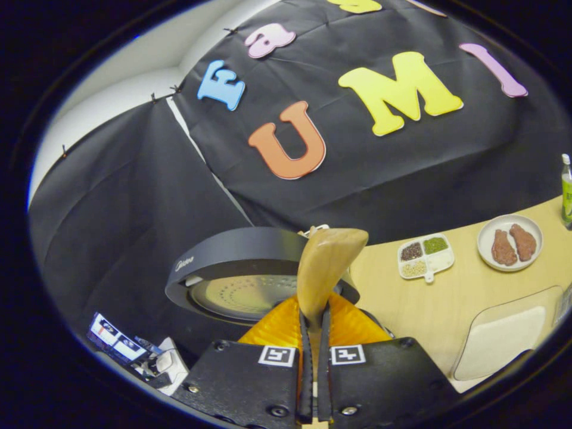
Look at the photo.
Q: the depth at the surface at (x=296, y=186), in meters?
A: Close to 0.775 m.
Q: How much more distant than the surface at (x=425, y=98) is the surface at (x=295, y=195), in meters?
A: Just about 0.432 m.
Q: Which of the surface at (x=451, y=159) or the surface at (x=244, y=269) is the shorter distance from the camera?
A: The surface at (x=244, y=269), it seems.
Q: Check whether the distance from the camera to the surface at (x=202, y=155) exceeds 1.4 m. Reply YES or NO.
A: NO.
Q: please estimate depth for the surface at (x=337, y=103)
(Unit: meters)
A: 0.537 m or so.
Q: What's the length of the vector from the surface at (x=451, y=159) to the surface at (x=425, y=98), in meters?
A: They're about 0.245 m apart.
